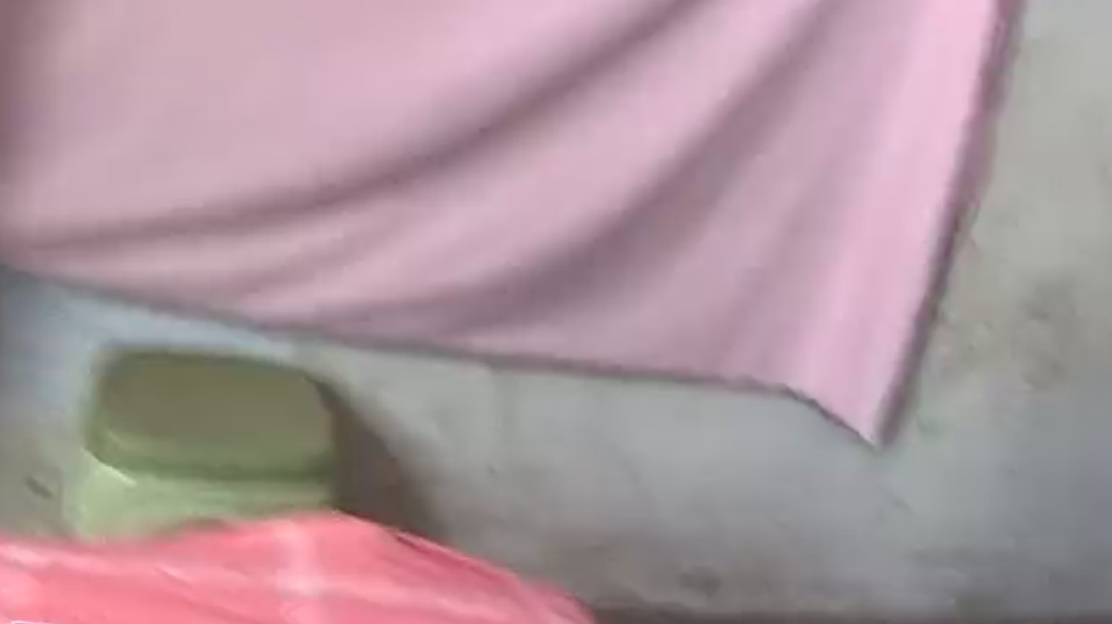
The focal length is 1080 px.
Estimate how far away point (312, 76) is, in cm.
100.6
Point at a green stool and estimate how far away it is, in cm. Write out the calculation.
Location: (191, 434)
Edges: (83, 444), (333, 444)
Size in pixels = 333 - 83 = 250 px
Actual size ≈ 22.6 cm
Distance = focal length * actual size / size in pixels = 1080 * 22.6 / 250 = 97.6 cm
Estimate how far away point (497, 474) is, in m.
1.261
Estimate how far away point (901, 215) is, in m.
1.163
